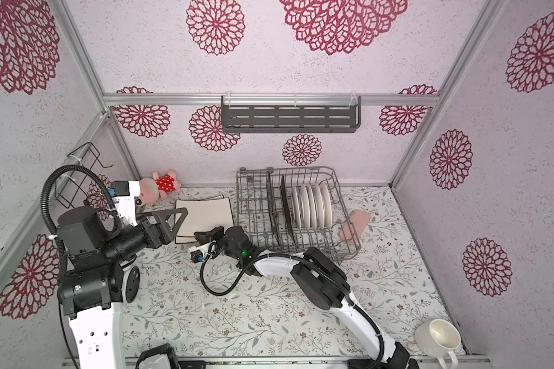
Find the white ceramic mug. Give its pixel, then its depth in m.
(439, 338), 0.803 m
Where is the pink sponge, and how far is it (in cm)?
(359, 218), 109.6 cm
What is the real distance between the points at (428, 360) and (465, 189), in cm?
55.1
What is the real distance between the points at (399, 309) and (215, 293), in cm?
60.2
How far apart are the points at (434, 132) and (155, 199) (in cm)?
114.9
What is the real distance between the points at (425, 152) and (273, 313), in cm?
86.7
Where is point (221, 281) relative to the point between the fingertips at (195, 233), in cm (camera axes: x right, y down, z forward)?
9.1, 16.8, -0.2
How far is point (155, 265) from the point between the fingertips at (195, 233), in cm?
19.9
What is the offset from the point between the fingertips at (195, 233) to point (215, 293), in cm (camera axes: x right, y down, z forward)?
9.0, 17.3, -12.2
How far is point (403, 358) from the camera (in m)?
0.67
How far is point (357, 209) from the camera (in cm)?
115.6
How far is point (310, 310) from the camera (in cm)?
87.4
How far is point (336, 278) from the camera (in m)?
0.65
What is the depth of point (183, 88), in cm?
93.1
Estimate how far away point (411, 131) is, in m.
1.07
